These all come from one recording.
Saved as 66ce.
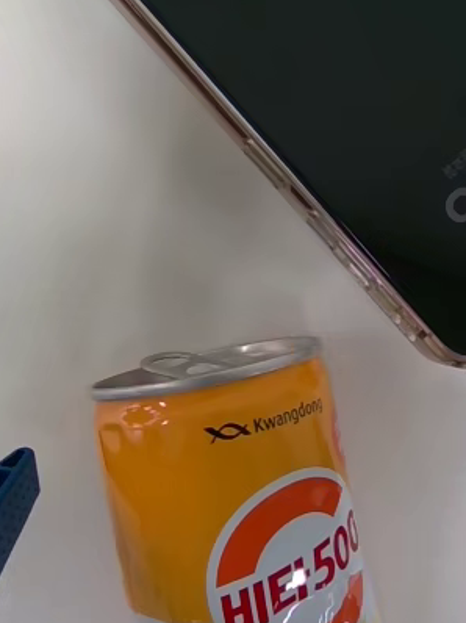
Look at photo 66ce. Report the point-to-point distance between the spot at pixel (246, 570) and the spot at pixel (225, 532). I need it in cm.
0.8 centimetres
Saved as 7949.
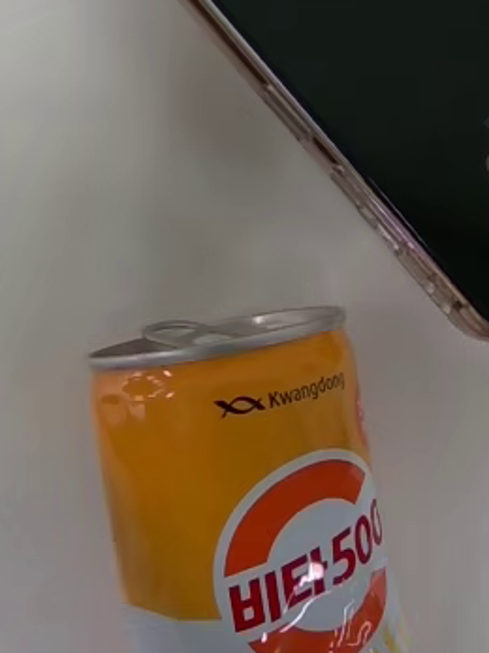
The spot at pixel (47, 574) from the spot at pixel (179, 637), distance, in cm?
5.7 centimetres
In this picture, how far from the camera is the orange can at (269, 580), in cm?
12.7 centimetres
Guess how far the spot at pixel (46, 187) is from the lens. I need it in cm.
17.0 centimetres
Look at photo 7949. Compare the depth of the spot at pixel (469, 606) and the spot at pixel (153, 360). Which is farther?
the spot at pixel (469, 606)
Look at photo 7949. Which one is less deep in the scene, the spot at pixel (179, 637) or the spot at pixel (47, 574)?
the spot at pixel (179, 637)
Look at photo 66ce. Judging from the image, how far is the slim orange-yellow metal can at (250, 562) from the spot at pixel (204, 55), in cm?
10.0 centimetres
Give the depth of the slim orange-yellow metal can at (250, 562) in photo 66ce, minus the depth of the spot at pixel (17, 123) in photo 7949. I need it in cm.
-5.5 centimetres
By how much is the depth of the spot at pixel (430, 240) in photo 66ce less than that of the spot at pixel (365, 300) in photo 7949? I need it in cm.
5.0 centimetres
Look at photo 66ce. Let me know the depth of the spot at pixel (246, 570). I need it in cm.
11.3 centimetres
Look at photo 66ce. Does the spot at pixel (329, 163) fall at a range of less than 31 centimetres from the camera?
yes
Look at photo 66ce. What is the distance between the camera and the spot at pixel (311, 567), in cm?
11.7 centimetres
